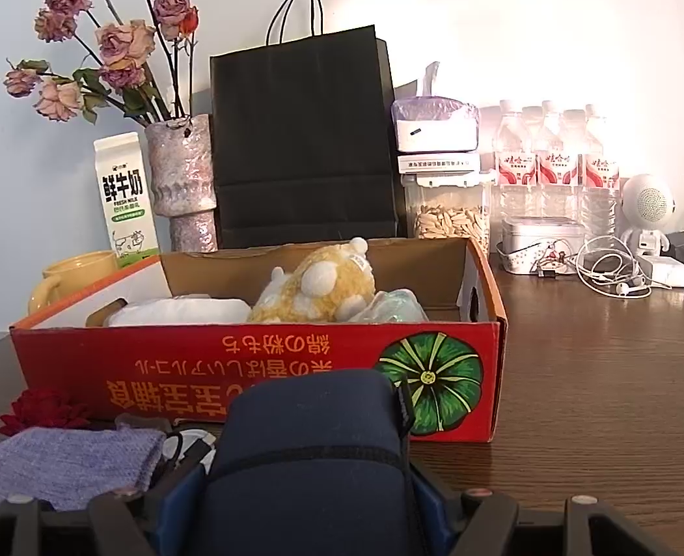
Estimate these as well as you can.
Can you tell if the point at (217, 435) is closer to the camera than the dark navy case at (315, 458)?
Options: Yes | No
No
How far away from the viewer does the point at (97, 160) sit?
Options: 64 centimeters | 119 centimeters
64 centimeters
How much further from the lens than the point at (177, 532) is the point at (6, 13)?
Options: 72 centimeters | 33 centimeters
72 centimeters
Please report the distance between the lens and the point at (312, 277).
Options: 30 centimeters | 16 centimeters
30 centimeters
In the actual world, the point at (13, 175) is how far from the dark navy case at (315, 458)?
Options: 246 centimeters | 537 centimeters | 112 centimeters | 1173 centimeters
112 centimeters
